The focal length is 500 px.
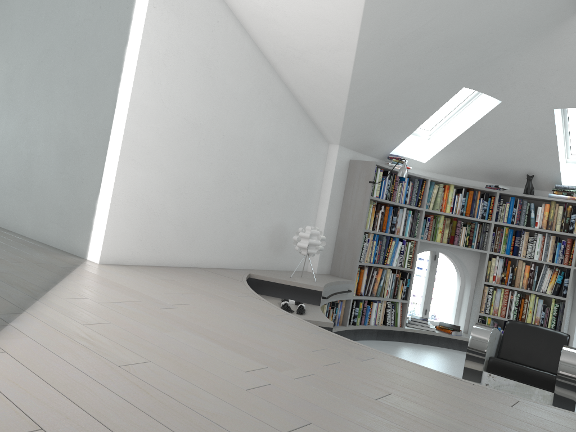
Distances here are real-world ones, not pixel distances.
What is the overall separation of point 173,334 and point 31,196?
295 cm

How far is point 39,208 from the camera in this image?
4.31m

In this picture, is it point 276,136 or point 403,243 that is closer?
point 276,136

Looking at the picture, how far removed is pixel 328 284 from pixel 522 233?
2847 millimetres

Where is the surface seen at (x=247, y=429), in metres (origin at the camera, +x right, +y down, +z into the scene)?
(-0.11, 0.63, 1.37)

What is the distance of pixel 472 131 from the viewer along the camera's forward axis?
19.3 ft

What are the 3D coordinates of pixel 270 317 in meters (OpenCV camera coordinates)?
(-0.10, 0.67, 2.86)

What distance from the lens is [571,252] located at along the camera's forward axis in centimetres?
593

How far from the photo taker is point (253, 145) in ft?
15.6

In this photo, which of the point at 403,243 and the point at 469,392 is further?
the point at 403,243

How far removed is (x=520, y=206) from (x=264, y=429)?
5.67 m

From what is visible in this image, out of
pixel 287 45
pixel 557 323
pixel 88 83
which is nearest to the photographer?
pixel 88 83

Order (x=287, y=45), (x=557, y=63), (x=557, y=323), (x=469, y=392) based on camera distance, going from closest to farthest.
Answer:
1. (x=469, y=392)
2. (x=287, y=45)
3. (x=557, y=63)
4. (x=557, y=323)

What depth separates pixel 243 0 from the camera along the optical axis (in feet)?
13.6

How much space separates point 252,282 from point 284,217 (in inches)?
35.2

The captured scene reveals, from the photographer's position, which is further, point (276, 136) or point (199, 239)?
point (276, 136)

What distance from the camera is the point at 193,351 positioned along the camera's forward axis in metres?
1.97

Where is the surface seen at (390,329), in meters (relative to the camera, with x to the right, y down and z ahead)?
(1.23, 1.55, 6.03)

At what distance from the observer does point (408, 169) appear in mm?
6059

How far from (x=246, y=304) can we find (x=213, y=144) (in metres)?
1.73

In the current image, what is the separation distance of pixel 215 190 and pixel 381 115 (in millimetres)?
2003

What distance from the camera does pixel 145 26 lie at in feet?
12.1

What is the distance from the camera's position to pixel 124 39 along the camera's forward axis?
12.6 ft
